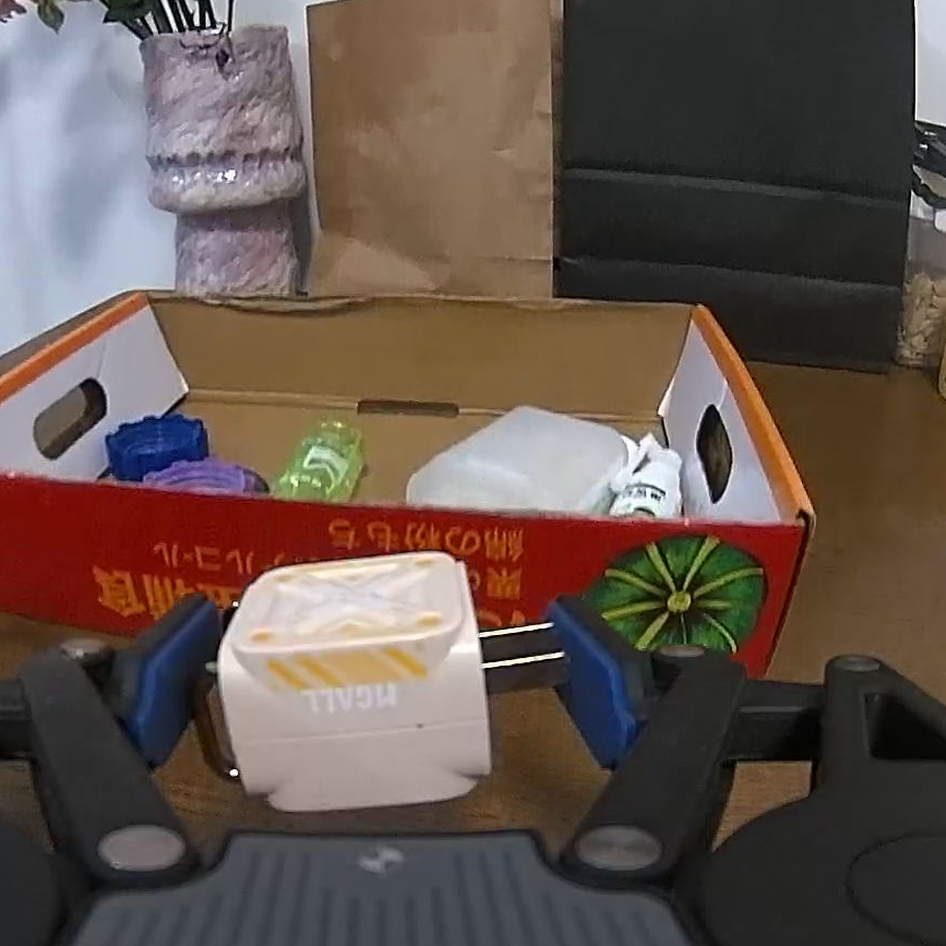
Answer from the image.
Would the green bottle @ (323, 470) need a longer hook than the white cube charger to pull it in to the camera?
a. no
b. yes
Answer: b. yes
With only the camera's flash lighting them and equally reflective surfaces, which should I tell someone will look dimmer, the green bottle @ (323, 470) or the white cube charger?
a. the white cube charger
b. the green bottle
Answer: b. the green bottle
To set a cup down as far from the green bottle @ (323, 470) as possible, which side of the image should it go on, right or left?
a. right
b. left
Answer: a. right
